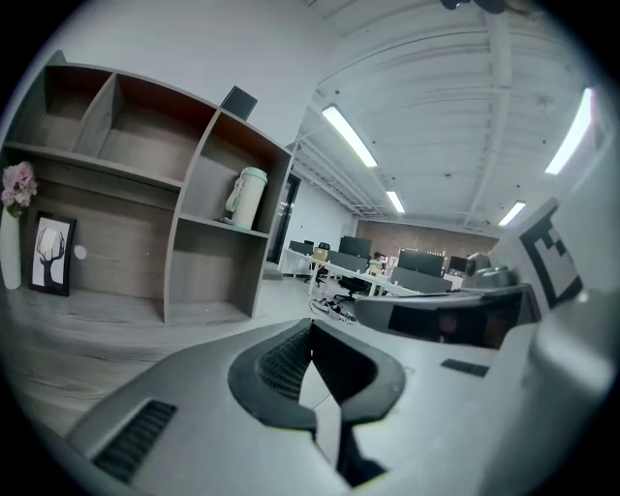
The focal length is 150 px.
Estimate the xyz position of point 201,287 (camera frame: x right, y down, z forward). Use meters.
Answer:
(-0.359, 0.133, 0.417)

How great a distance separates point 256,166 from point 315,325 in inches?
21.74

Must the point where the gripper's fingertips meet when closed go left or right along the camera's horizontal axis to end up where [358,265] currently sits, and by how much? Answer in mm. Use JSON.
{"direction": "right", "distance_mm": 817}

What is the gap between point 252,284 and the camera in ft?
1.480

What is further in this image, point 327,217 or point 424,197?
point 327,217

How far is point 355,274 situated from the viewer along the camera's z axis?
7.431ft

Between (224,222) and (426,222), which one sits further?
(426,222)

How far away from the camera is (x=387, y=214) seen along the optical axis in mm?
4657

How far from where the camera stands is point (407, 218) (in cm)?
429.8

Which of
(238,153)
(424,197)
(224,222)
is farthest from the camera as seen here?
(424,197)

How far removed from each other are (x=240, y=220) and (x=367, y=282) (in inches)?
115.71

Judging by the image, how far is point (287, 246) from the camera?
3798 mm

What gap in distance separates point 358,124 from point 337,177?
1.544m

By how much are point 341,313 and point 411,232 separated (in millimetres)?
3770

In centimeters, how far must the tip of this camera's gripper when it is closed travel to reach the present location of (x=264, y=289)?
278.2

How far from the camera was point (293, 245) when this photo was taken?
3.552 m

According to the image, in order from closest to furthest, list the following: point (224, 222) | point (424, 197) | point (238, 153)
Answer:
point (224, 222) < point (238, 153) < point (424, 197)

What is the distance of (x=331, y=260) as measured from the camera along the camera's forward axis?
270.4 centimetres

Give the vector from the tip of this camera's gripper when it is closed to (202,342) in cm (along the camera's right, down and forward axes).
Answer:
(-25.2, 16.7, 15.0)

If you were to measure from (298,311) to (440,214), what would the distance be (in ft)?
15.364

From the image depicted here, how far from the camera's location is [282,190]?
0.431 meters

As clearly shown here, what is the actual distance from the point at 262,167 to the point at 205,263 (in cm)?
39.2

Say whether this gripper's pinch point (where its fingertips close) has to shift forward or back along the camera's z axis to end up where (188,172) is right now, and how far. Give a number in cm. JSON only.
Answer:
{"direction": "forward", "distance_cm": 13.6}

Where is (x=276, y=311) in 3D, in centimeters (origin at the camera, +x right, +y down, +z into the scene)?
(-44.5, 89.3, 192.3)

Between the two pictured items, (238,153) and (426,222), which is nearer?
(238,153)

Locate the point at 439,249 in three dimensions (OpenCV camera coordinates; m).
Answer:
(3.923, 0.053, 3.530)

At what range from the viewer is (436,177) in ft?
7.105
